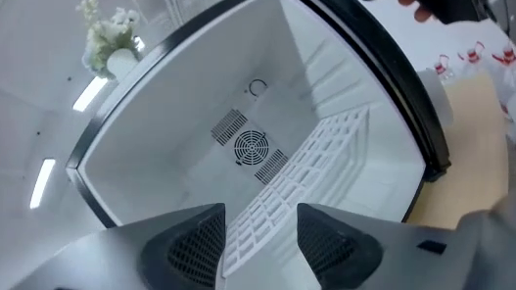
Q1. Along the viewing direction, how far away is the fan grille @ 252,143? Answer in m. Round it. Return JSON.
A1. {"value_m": 0.35}

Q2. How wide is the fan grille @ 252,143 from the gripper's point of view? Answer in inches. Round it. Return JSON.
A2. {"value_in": 3}

